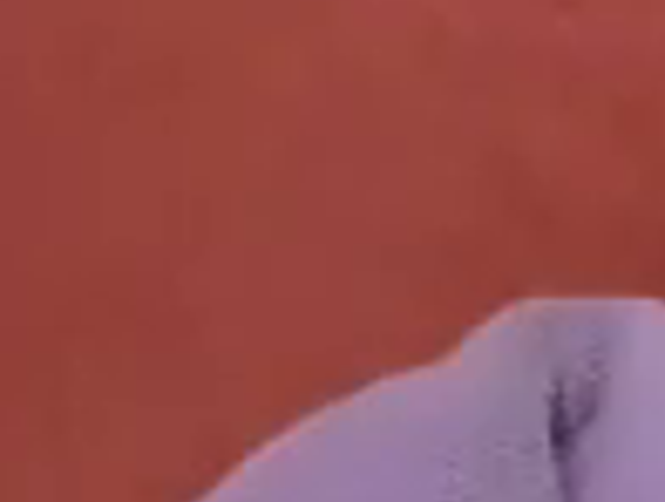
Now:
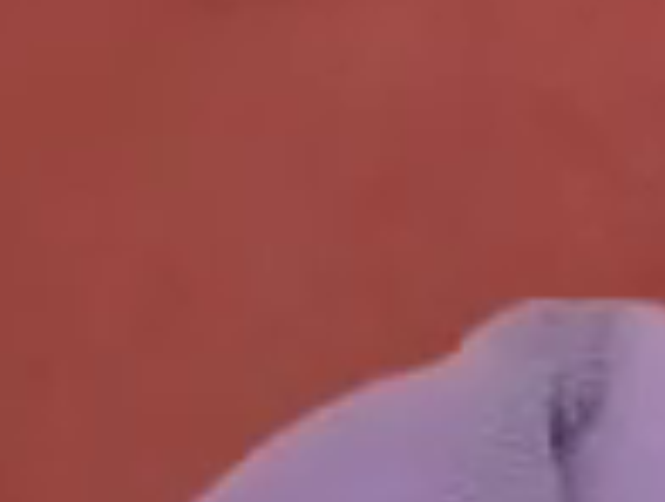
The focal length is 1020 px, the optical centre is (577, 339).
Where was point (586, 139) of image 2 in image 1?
out of view
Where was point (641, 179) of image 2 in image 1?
out of view
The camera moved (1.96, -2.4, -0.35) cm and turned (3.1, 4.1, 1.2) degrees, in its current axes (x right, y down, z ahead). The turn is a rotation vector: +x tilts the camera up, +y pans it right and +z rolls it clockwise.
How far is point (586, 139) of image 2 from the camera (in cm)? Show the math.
Same point in image 1: out of view, so can't triangulate
Depth ~ 18.3 cm
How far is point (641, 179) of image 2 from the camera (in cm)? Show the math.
Same point in image 1: out of view, so can't triangulate
Depth ~ 17.6 cm
